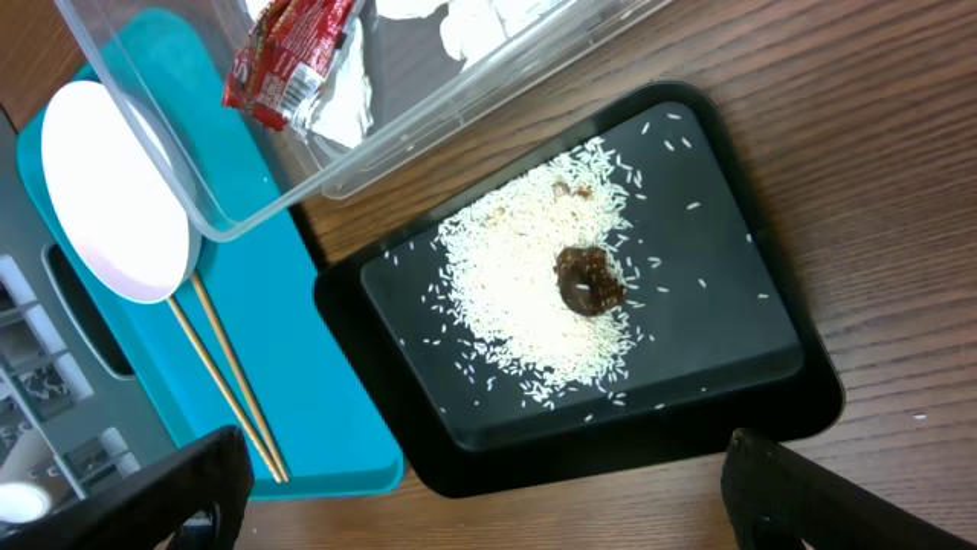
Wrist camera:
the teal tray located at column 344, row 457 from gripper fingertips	39.8 cm
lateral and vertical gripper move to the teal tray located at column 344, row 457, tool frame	12.9 cm left, 26.7 cm down
